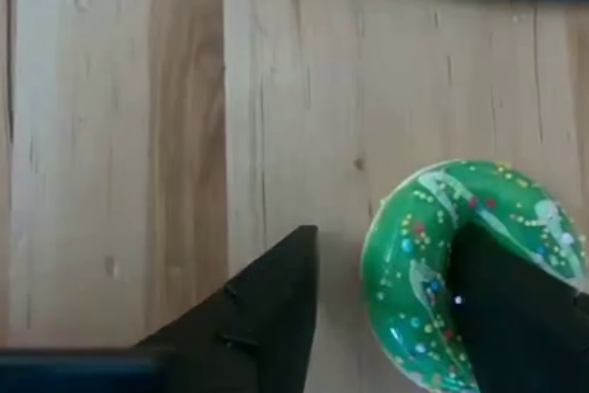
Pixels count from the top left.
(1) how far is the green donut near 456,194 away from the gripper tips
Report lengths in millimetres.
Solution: 20 millimetres
